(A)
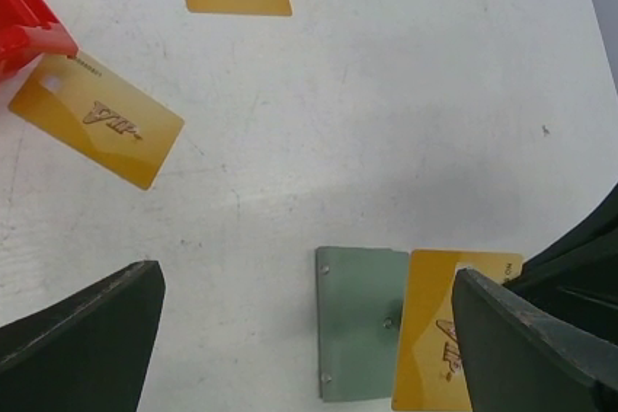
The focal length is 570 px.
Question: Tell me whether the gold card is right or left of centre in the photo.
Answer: Left

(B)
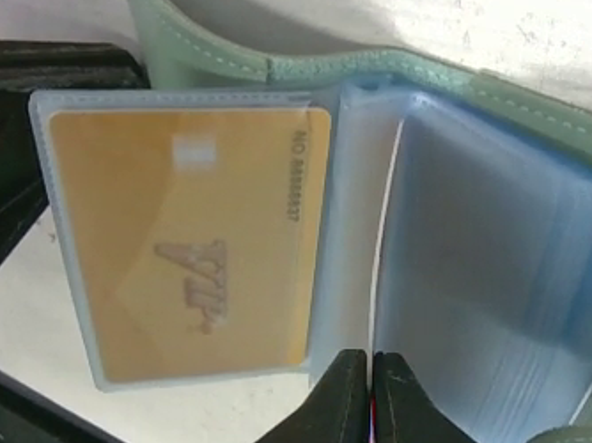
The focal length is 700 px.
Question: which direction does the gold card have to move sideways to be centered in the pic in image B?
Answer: Right

